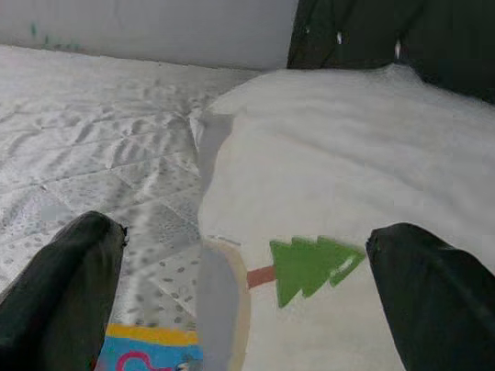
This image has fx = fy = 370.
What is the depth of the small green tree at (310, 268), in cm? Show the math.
True size ≈ 4.2 cm
Edge pixels: (275, 274), (362, 261)
Size in pixels = √((362 - 275)² + (274 - 261)²) = 88 px
Depth = focal length · true size / size in pixels = 370 · 4.2 / 88 = 17.7 cm
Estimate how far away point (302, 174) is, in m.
0.23
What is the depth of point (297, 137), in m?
0.27
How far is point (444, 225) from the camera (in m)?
0.17
